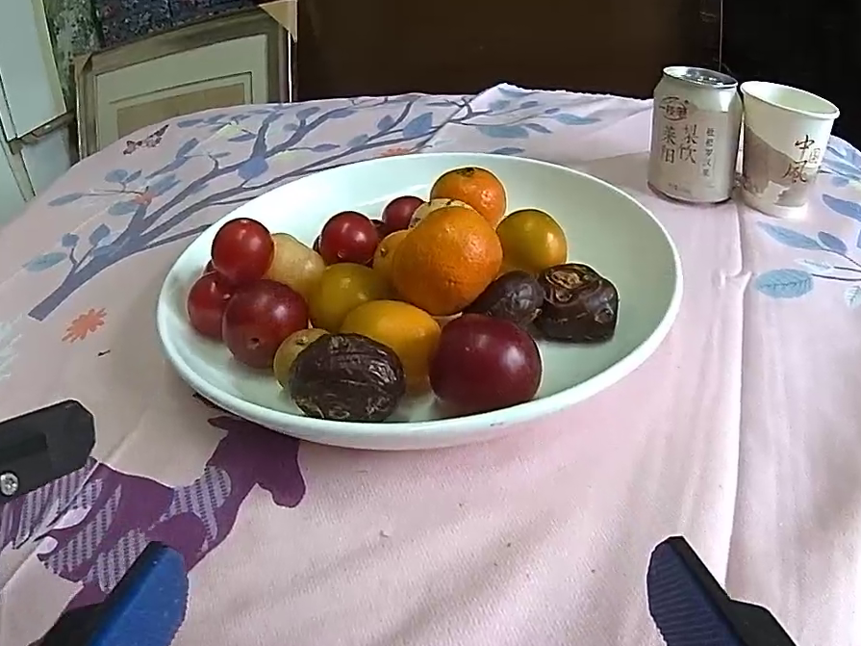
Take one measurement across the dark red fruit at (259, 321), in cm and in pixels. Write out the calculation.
True size ≈ 3.8 cm
Edges: (231, 351), (291, 289)
Size in pixels = sqrt((291 - 231)^2 + (351 - 289)^2) = 86 px
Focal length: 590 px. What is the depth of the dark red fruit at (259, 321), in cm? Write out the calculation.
Distance = focal length * true size / size in pixels = 590 * 3.8 / 86 = 26.1 cm
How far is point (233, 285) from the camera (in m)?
0.262
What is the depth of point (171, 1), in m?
1.184
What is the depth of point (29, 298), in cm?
36.7
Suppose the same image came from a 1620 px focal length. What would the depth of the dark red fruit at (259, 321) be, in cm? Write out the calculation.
Distance = focal length * true size / size in pixels = 1620 * 3.8 / 86 = 71.6 cm
